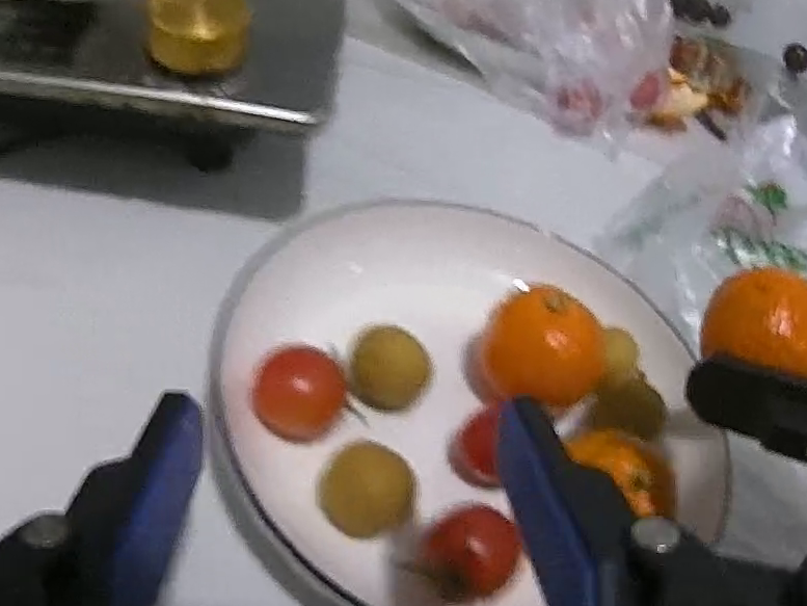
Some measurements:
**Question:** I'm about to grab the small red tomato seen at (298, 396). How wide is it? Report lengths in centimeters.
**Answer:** Approximately 2.7 centimeters.

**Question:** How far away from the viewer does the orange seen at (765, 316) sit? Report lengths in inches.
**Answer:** I'd estimate 5.1 inches.

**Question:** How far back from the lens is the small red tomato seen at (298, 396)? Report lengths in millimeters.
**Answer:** The depth is 178 millimeters.

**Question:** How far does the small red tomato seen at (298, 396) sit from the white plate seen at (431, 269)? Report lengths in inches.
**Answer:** It's about 3.7 inches.

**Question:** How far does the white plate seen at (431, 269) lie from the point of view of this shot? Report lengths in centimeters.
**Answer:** Roughly 25.0 centimeters from the viewpoint.

